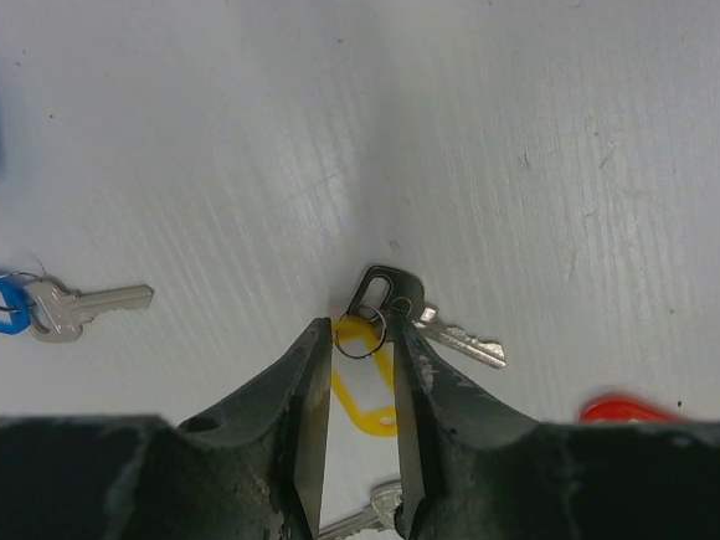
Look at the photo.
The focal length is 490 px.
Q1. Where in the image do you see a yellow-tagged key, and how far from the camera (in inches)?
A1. (360, 391), 6.5 inches

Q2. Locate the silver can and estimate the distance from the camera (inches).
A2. I'd need a view that shows the silver can, and this one doesn't.

